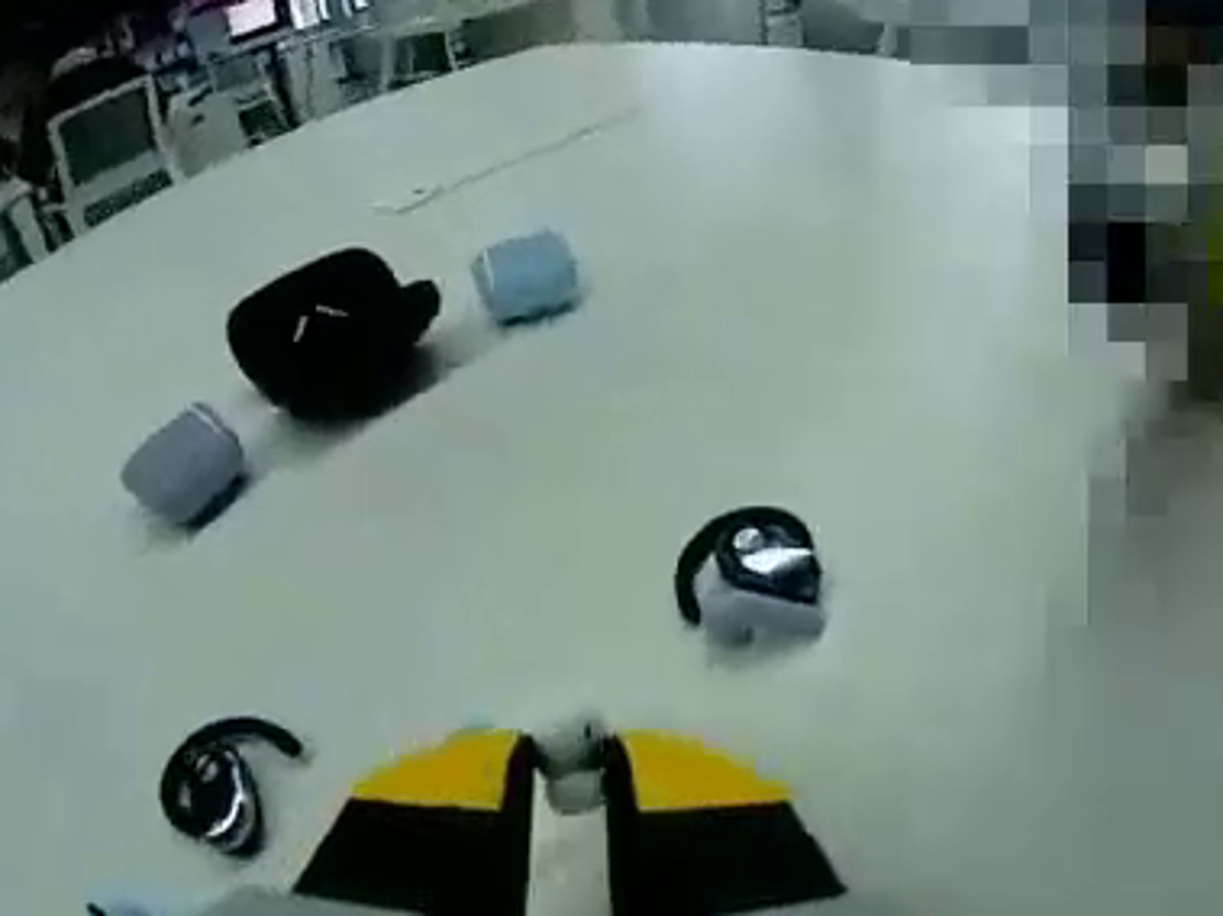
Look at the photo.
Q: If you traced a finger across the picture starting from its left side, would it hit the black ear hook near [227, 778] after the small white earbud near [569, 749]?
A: no
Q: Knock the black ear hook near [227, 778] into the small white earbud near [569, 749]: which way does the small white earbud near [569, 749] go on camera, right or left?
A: right
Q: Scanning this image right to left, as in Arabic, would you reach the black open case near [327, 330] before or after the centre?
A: after
